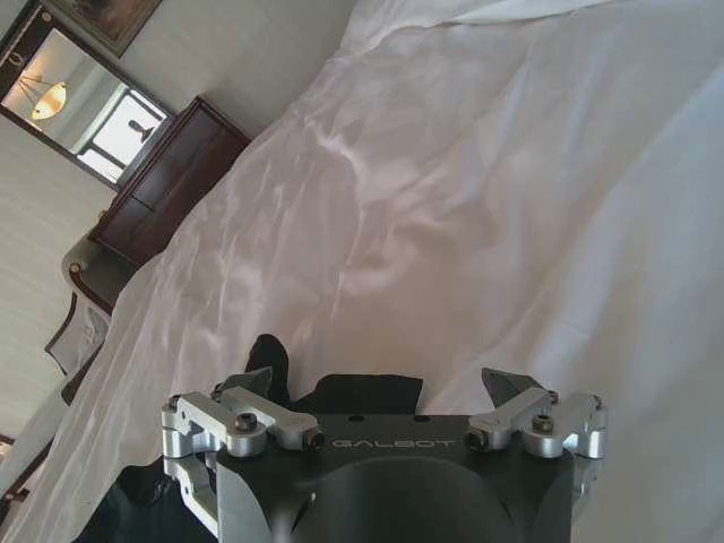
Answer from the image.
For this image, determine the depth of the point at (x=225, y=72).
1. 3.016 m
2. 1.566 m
1.

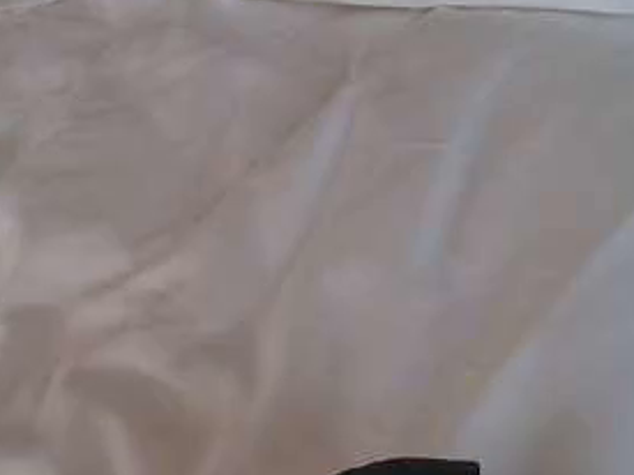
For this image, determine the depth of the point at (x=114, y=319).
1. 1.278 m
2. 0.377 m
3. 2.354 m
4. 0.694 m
2.

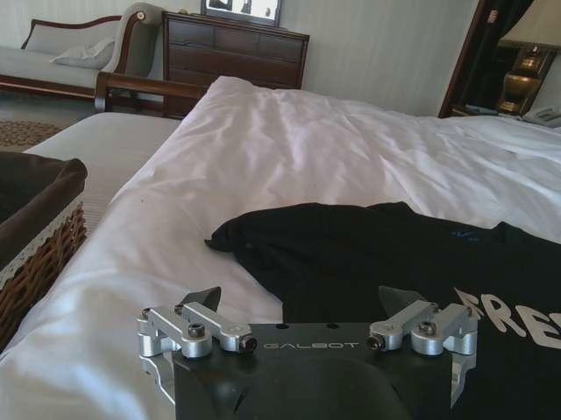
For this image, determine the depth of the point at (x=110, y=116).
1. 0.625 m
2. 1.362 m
2.

